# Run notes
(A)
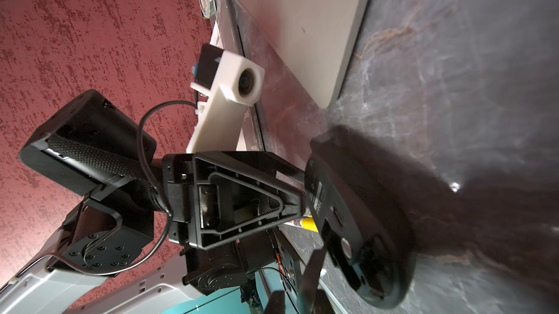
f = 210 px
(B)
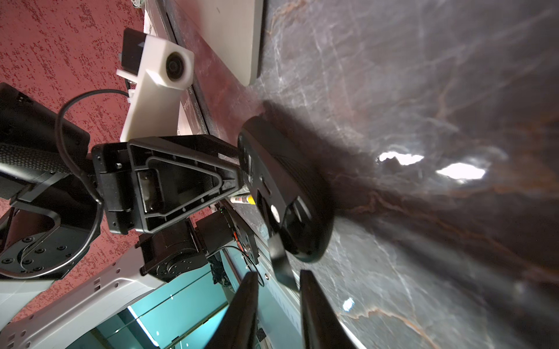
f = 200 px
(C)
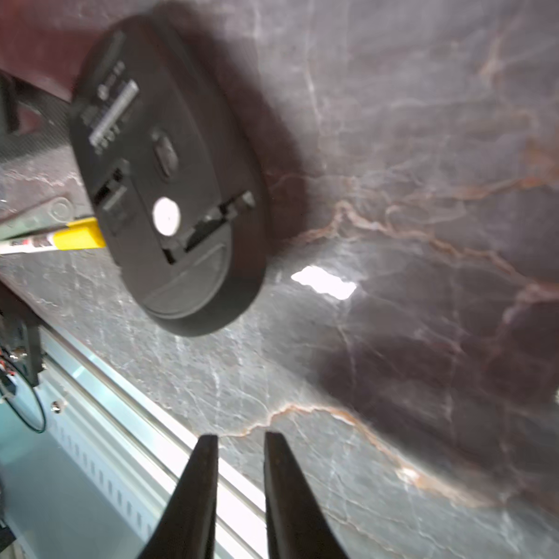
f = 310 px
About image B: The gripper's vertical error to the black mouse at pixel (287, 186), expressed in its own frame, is 3.7 cm up.
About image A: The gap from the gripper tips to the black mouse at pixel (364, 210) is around 5.0 cm.
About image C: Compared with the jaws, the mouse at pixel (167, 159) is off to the left.
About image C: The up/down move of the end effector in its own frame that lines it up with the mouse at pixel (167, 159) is 7.5 cm up.
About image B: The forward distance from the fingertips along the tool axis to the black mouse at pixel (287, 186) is 2.2 cm.
